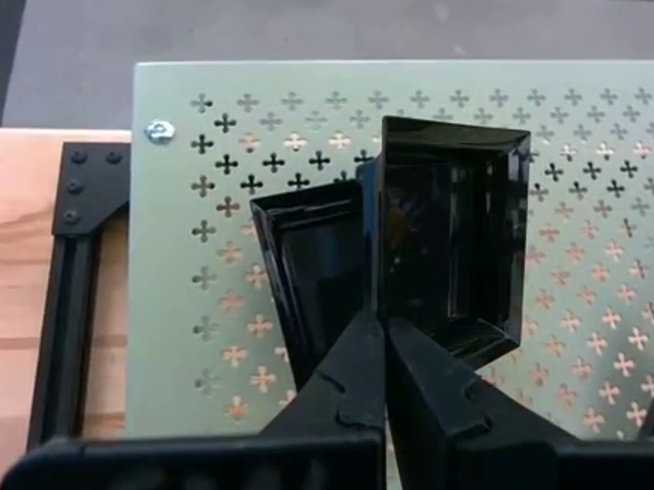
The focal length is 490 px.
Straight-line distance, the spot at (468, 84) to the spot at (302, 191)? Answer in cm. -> ~8.4 centimeters
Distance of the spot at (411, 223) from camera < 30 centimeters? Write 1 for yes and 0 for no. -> 1
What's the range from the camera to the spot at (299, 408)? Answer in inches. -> ~2.6 inches
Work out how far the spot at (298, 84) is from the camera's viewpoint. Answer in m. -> ~0.180 meters
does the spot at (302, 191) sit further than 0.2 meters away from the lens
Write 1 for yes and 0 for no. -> 0
